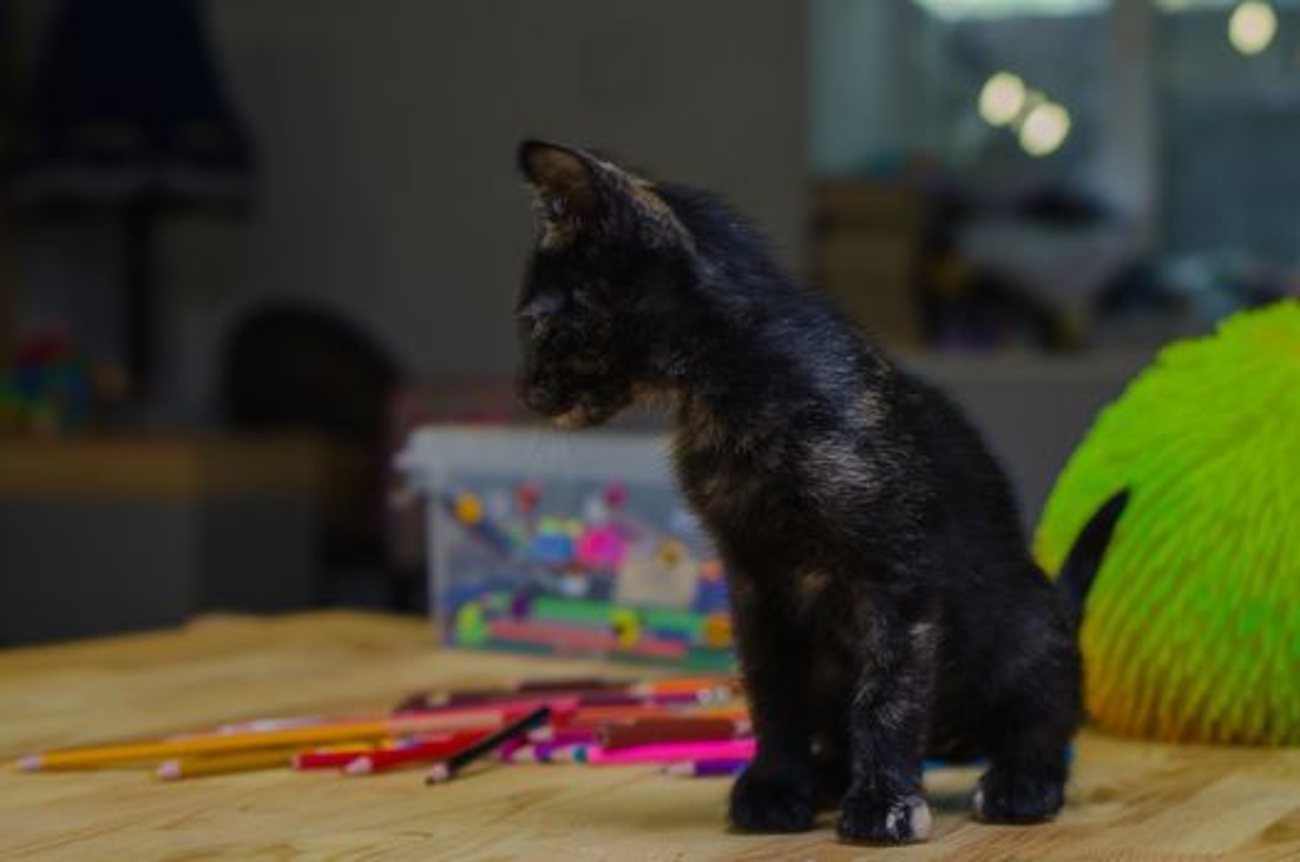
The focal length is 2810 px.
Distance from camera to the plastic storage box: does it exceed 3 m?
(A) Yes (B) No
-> B
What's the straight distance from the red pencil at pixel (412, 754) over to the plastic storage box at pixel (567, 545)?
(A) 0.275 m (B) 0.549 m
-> A
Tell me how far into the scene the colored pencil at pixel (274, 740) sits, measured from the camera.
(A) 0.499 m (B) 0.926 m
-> B
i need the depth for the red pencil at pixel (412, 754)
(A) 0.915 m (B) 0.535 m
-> A
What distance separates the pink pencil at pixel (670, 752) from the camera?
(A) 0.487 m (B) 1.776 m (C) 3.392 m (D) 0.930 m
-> D
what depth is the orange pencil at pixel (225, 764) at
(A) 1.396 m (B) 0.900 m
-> B
